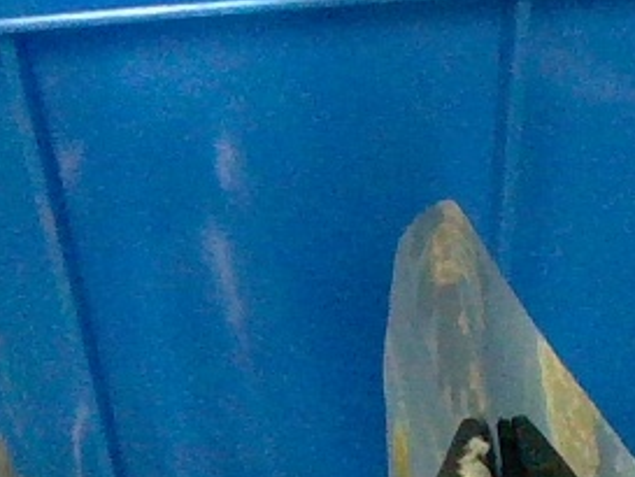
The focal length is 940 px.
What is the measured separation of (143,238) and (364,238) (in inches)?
1.94

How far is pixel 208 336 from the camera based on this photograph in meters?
0.228

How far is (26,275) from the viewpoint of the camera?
0.699 ft

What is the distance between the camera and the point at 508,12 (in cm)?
19.1

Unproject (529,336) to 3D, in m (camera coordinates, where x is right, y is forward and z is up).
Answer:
(0.030, 0.131, -0.014)

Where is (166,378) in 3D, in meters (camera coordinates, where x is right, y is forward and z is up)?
(-0.037, 0.234, -0.034)

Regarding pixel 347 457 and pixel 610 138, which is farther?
pixel 347 457

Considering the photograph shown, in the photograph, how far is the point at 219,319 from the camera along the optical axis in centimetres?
22.6

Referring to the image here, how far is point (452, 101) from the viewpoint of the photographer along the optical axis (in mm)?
201

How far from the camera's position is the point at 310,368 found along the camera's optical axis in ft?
0.777

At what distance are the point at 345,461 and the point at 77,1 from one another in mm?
141

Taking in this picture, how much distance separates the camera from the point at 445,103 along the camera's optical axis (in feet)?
0.660

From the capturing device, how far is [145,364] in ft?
0.757

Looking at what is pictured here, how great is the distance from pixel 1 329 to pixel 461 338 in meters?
0.138

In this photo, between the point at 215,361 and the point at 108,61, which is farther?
the point at 215,361

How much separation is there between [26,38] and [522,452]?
134 mm

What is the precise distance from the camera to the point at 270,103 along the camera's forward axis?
197 mm

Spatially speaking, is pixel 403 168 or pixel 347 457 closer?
pixel 403 168

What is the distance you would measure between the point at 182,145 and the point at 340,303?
0.183 ft

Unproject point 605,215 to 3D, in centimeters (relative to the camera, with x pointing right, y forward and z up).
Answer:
(7.0, 22.3, 0.6)

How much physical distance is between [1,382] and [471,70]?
133 mm
